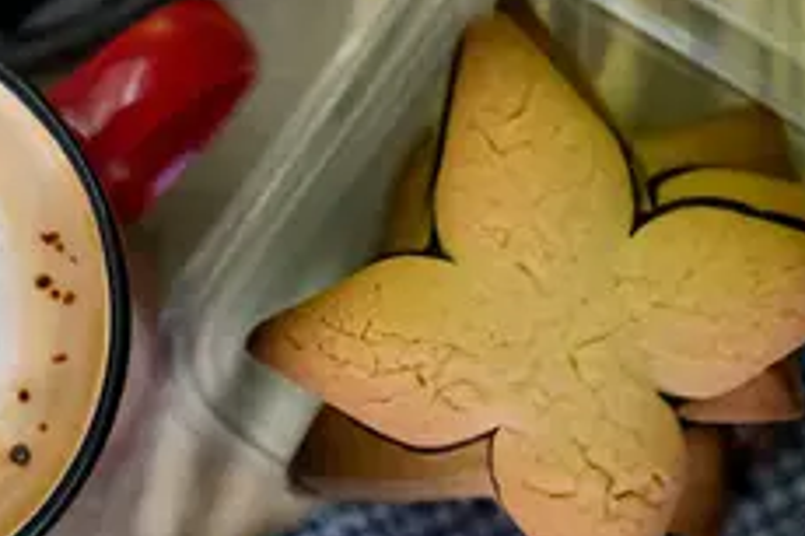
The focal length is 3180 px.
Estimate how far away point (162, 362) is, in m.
0.503
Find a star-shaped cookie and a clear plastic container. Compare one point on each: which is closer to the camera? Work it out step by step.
Star-shaped cookie: pixel (561, 320), depth ~ 44.9 cm
Clear plastic container: pixel (677, 82), depth ~ 49.8 cm
Compare the depths: 44.9 < 49.8
Closer: star-shaped cookie
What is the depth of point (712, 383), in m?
0.451
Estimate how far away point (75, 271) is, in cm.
45.1
